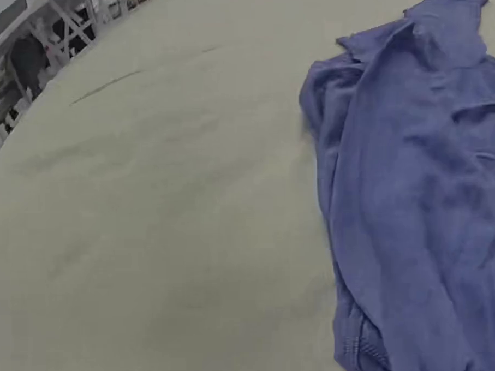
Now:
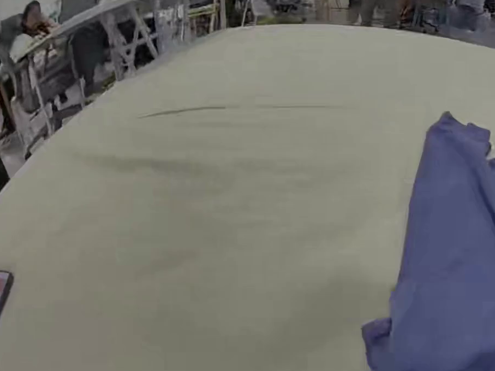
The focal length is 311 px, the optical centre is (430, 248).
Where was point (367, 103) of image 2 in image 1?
[291, 27]
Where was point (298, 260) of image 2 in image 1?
[192, 218]
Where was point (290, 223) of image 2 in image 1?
[188, 176]
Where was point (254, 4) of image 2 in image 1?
out of view
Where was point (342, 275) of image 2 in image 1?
[239, 226]
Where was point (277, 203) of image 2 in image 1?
[177, 157]
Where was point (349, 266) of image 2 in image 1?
[246, 213]
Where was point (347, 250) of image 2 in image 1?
[246, 194]
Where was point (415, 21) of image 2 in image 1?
out of view
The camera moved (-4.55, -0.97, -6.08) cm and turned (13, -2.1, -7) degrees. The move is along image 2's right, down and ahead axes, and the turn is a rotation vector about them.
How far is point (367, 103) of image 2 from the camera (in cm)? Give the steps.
In image 1: (291, 27)
Lens distortion: too large to triangulate
Depth by eye ≈ 46.9 cm
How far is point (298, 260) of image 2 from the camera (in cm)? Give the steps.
In image 1: (192, 218)
Lens distortion: too large to triangulate
Depth by eye ≈ 23.9 cm
